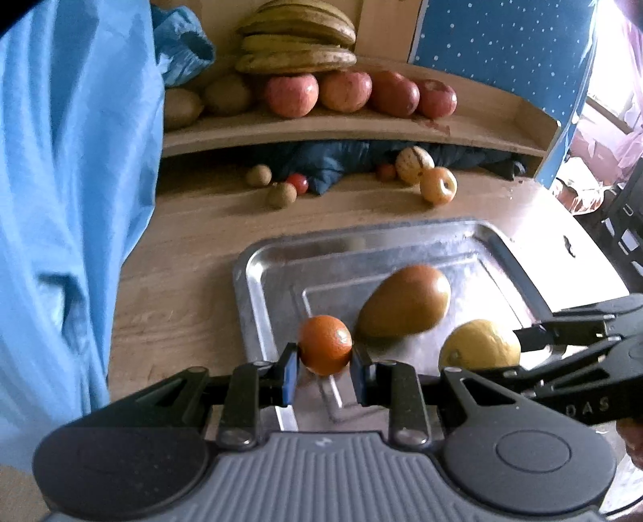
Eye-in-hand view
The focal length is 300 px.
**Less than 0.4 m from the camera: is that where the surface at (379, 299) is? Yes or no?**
yes

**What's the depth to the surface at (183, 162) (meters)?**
0.344

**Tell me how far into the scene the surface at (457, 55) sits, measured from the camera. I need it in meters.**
0.346

